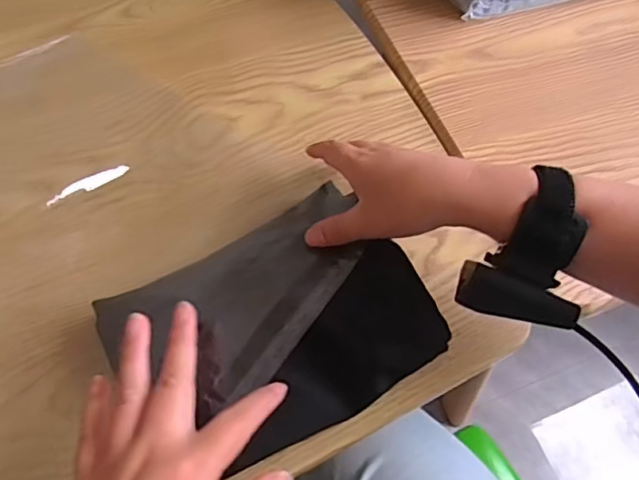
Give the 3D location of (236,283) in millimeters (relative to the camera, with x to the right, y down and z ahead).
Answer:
(-57, 27, 393)

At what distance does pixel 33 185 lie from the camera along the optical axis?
459 millimetres

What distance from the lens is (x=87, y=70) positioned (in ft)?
1.720

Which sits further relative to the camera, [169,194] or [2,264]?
[169,194]

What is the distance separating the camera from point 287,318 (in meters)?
0.378

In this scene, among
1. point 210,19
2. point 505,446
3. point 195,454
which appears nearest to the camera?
point 195,454

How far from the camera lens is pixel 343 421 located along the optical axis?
37.9 cm

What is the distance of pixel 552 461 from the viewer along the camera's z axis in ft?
3.605

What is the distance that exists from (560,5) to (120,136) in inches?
20.49

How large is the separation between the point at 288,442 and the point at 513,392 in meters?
0.883

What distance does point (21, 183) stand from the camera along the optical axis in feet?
1.509

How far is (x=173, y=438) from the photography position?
0.952 ft

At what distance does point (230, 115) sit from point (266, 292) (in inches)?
7.65

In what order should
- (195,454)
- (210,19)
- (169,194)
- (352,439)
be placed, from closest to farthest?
1. (195,454)
2. (352,439)
3. (169,194)
4. (210,19)

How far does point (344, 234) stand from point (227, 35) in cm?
30.7

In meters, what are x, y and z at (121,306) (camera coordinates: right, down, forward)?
(-0.134, 0.042, 0.391)

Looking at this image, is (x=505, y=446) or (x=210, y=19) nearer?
(x=210, y=19)

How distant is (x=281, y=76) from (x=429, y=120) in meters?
0.152

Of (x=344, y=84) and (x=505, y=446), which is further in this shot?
(x=505, y=446)

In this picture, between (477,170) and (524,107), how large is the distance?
0.234 metres

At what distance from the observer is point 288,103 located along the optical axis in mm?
509

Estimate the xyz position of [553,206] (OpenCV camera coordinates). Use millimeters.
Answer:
(133, -20, 305)

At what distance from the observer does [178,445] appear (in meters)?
0.286
